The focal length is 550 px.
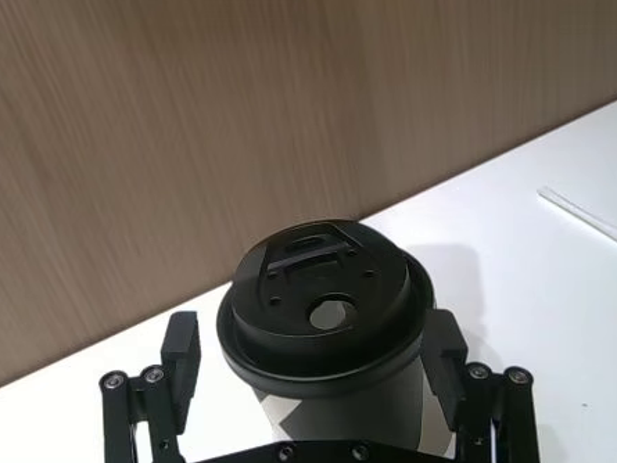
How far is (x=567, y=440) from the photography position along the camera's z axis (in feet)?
0.880

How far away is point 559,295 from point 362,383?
216 millimetres

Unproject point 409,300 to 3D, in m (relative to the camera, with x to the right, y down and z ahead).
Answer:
(0.038, 0.026, 0.207)

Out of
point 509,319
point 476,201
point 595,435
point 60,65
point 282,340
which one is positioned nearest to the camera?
point 282,340

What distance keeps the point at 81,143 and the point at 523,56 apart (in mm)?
361

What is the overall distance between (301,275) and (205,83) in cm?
17.9

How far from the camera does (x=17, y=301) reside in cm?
34.6

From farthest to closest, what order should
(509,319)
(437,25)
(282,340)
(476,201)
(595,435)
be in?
1. (476,201)
2. (437,25)
3. (509,319)
4. (595,435)
5. (282,340)

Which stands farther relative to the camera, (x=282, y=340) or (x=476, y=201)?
(x=476, y=201)

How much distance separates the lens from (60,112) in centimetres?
31.1

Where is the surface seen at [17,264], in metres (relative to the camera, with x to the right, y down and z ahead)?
(-0.182, 0.020, 0.336)

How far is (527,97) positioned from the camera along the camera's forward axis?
487mm

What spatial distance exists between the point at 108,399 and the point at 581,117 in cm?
53.3

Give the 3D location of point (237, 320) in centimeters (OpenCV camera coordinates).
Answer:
(-2.7, 3.3, 20.6)

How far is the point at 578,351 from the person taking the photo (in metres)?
0.312

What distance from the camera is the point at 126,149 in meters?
0.339

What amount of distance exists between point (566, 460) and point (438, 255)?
0.565 feet

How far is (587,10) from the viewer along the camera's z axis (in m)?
0.478

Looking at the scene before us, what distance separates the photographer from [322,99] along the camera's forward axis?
389 millimetres

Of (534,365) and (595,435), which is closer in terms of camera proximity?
(595,435)

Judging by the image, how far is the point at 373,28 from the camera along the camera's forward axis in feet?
1.263

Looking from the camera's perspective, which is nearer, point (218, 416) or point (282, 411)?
point (282, 411)

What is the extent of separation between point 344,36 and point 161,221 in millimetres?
179
